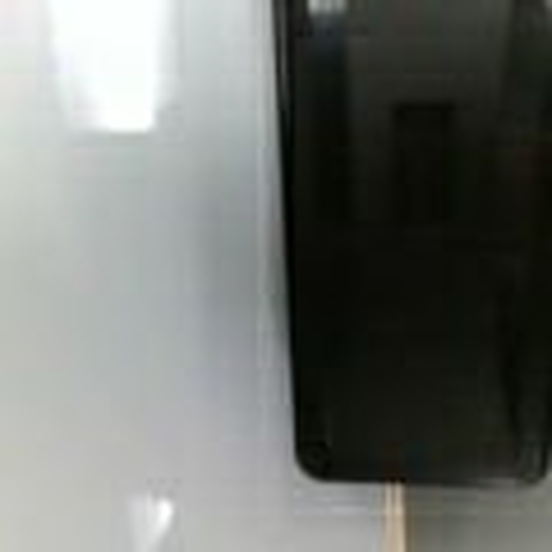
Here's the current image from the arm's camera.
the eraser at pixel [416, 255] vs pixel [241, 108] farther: pixel [241, 108]
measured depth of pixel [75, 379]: 177 millimeters
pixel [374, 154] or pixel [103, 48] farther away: pixel [103, 48]
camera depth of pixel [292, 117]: 115 millimeters
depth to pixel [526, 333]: 120 millimeters
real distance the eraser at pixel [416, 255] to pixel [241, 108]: 61 millimeters
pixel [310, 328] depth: 125 millimeters
